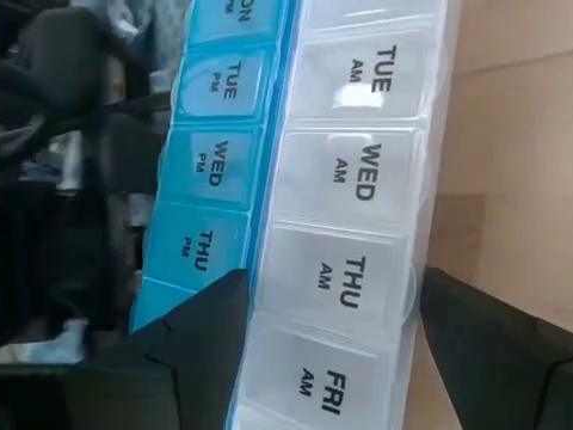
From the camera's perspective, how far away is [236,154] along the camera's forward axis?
0.398ft

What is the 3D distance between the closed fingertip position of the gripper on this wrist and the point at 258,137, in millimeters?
49

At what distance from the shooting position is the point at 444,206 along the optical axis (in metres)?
0.133

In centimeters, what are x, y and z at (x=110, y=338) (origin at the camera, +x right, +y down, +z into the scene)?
(-6.6, 4.6, 14.6)

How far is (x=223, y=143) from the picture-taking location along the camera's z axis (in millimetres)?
124

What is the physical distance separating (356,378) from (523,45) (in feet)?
0.386

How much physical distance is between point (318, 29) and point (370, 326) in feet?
0.284

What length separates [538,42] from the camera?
0.398 feet

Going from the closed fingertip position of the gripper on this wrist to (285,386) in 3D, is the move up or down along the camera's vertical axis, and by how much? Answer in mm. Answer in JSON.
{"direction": "down", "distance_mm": 28}

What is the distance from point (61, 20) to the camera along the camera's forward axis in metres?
0.138

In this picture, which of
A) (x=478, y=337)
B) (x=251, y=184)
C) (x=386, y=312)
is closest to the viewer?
(x=478, y=337)

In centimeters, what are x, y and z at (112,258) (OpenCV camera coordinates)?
(-6.4, 1.6, 14.4)

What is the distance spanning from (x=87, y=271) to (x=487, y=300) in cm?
12.9

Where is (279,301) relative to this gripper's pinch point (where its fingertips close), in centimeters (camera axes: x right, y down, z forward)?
(-1.5, 0.5, 0.1)

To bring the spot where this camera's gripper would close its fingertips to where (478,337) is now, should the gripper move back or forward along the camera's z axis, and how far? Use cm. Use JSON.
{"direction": "back", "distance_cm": 3.4}

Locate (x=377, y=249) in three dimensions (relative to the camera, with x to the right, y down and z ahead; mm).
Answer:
(23, 9, 98)

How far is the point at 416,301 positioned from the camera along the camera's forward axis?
0.096 meters

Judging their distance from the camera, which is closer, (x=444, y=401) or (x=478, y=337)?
(x=478, y=337)

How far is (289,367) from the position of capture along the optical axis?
0.106 m

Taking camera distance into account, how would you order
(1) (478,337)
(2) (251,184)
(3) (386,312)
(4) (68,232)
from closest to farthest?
1. (1) (478,337)
2. (3) (386,312)
3. (2) (251,184)
4. (4) (68,232)

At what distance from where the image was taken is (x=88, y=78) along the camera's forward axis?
5.54 inches

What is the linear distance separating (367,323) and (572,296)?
5.7 centimetres

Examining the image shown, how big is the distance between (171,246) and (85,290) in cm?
4.0

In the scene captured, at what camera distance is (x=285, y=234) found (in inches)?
4.38

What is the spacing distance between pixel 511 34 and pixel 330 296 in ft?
0.356

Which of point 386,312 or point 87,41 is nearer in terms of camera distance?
point 386,312
